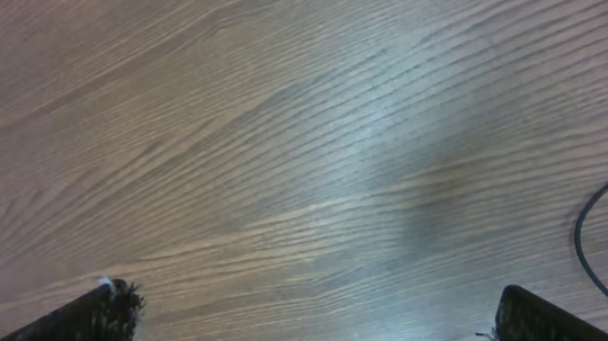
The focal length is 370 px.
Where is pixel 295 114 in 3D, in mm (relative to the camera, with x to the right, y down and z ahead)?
(-8, -56, 365)

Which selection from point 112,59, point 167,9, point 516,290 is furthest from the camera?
point 112,59

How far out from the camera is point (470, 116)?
0.318 m

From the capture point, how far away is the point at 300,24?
1.160 feet

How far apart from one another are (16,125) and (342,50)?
421 mm

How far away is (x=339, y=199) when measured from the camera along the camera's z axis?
362mm

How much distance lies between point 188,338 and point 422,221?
0.992ft

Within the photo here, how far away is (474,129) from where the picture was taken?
0.319 metres

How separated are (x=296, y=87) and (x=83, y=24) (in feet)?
0.875

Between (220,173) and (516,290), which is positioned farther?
(220,173)

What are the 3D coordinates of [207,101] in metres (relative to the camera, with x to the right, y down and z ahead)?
(-0.101, -0.073, 0.391)

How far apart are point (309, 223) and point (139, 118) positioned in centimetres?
22.6

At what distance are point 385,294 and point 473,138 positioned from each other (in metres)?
0.172

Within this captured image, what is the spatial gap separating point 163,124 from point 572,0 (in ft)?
1.329

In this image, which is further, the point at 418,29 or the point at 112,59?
the point at 112,59

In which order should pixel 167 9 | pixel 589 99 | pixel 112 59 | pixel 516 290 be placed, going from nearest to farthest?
pixel 516 290 < pixel 589 99 < pixel 167 9 < pixel 112 59

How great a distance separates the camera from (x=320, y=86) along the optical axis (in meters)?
0.355

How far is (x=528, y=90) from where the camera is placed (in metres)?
0.302

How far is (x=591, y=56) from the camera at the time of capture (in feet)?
0.939

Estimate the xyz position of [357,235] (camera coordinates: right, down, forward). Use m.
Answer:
(0.054, 0.065, 0.361)

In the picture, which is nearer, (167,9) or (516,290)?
(516,290)

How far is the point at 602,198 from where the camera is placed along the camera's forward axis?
29.5 centimetres

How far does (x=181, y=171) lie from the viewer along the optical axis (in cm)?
41.0
